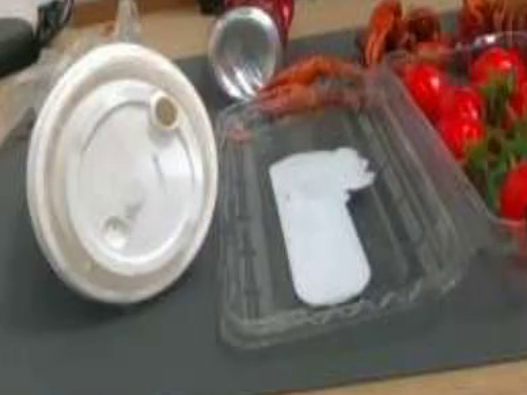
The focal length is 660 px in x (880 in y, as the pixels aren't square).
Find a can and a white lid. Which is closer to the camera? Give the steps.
Can: at (250, 31), depth ≈ 47.3 cm
White lid: at (124, 147), depth ≈ 29.3 cm
Depths: 29.3 < 47.3
Closer to the camera: white lid
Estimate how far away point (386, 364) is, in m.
0.251
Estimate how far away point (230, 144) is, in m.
0.427
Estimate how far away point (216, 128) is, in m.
0.437
